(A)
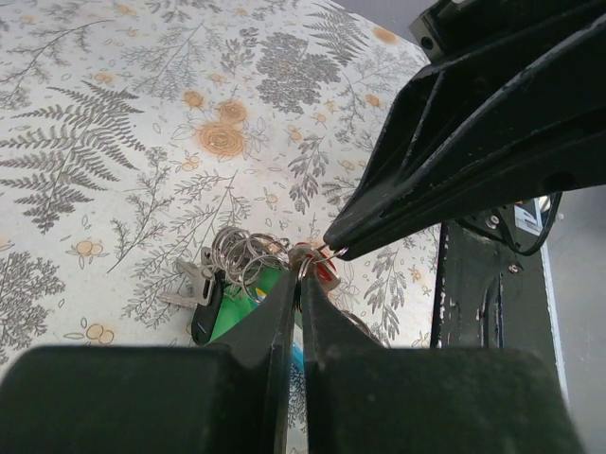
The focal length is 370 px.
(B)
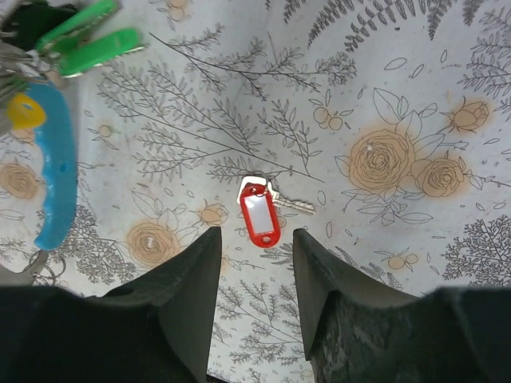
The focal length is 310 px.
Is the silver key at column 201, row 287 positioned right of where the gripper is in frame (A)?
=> no
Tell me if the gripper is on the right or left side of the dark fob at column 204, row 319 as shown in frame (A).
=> right
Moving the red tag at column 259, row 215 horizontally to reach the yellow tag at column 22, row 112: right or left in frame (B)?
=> left
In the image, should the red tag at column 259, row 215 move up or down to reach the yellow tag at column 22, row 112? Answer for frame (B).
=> up
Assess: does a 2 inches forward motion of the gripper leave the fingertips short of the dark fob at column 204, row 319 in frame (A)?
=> no
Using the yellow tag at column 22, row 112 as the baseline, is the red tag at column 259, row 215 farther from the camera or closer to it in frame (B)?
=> farther
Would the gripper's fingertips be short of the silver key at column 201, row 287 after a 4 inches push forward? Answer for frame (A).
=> no
